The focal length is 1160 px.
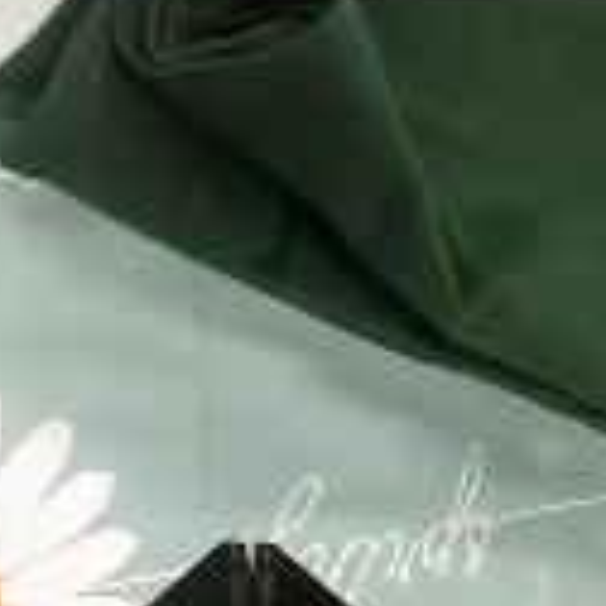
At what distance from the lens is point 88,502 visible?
0.32 m

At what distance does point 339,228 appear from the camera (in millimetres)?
349

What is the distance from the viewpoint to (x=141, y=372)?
0.33m

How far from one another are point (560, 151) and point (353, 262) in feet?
0.31

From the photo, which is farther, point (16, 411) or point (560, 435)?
point (560, 435)

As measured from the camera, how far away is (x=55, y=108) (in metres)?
0.31

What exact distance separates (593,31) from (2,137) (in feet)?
0.70

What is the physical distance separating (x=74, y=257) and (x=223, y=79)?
0.06 metres

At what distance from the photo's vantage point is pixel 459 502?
37.9cm

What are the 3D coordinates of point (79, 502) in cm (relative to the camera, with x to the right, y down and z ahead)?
(-6.2, 5.5, 31.5)

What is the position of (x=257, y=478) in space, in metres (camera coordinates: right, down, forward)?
(-0.014, 0.052, 0.342)

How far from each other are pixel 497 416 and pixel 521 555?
5.0 centimetres

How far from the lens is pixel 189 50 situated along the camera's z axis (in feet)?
1.07

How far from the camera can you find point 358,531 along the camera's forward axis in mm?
359

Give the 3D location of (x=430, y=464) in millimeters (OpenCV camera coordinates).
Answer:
(41, 52, 374)

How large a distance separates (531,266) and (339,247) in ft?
0.24

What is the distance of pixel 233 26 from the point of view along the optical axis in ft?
1.09

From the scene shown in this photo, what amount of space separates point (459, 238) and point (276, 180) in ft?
0.22

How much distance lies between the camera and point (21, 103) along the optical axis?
0.31 metres

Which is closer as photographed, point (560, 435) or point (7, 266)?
point (7, 266)
